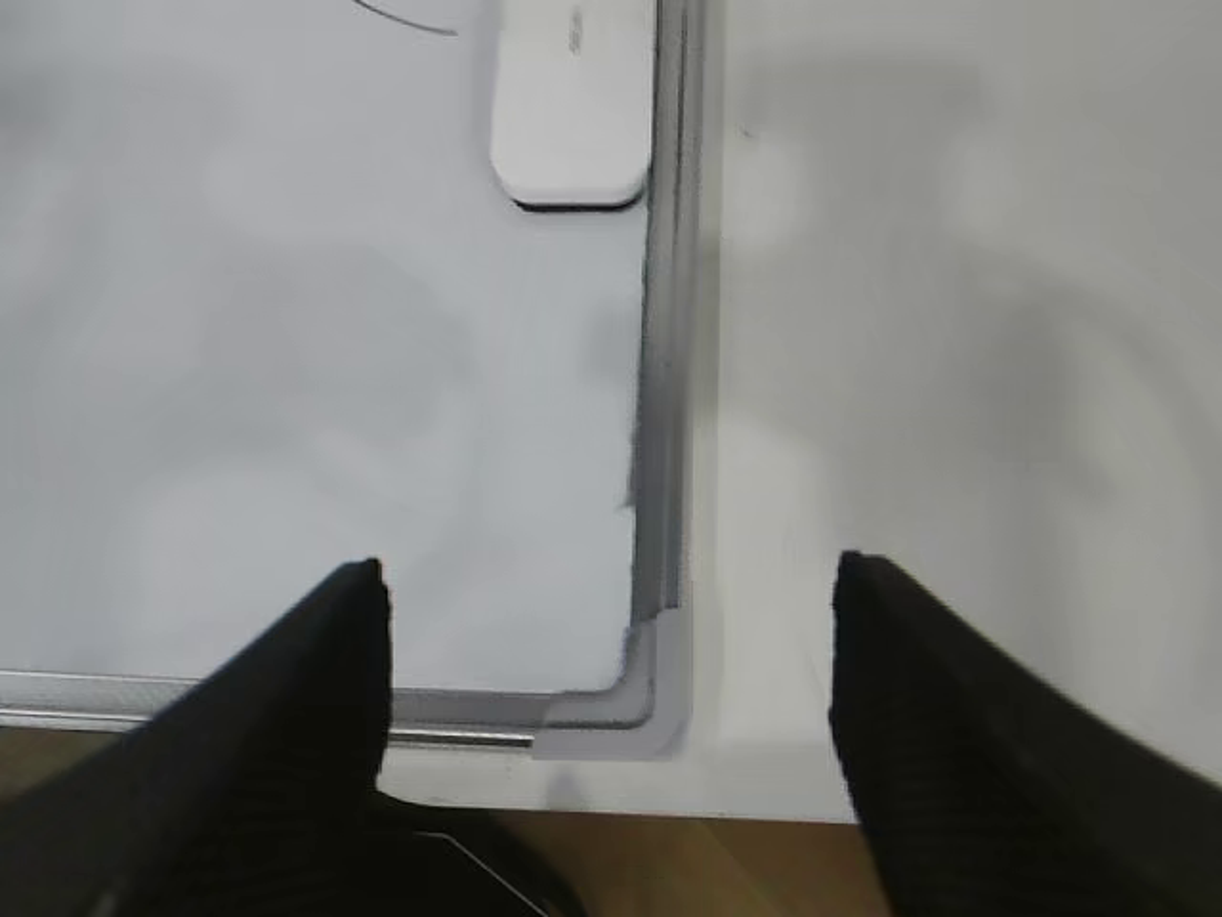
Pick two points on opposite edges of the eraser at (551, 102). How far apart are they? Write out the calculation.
Actual size ≈ 6.3 cm
Edge pixels: (490, 101), (651, 106)
Size in pixels = √((651 − 490)² + (106 − 101)²) = 161 px
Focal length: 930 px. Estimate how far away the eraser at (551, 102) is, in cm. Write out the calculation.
Distance = focal length × actual size ÷ size in pixels = 930 × 6.3 ÷ 161 = 36.4 cm
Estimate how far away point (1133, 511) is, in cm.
34.5
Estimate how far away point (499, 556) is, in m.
0.33
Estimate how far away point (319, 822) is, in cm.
9.6
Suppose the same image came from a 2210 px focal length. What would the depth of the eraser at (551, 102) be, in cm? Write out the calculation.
Distance = focal length × actual size ÷ size in pixels = 2210 × 6.3 ÷ 161 = 86.5 cm
